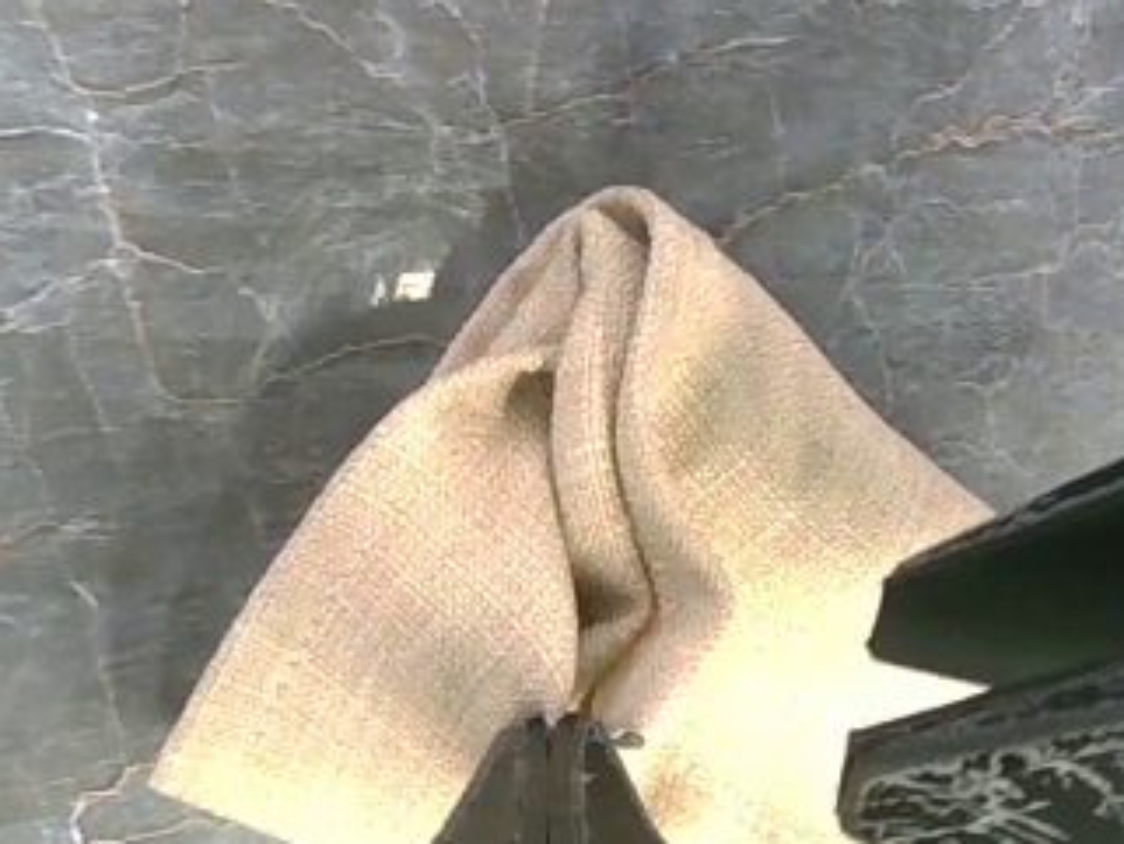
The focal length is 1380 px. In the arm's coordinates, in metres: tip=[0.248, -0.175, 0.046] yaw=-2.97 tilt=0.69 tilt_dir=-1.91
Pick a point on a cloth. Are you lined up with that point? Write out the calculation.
Cloth: at (635, 513)
Spot straight below the gripper: (450, 652)
Offset right in the image ≈ 0.012 m
Offset up in the image ≈ 0.025 m
Image right, in the arm's axes = (cos(yaw), sin(yaw)) = (cos(-2.97), sin(-2.97)) = (-0.985, -0.171)
Image up, in the arm's axes = (-sin(yaw), cos(yaw)) = (0.171, -0.985)
Move = offset right × image right + offset up × image up = 0.012 × (-0.985, -0.171) + 0.025 × (0.171, -0.985) = (-0.008, -0.027) m
Goal = tip + move = (0.248, -0.175) + (-0.008, -0.027) = (0.240, -0.202) m
Length of the move = √((-0.008)² + (-0.027)²) = 0.028 m
Lined up (within 0.02 m)? 0.028 ≥ 0.02, so no
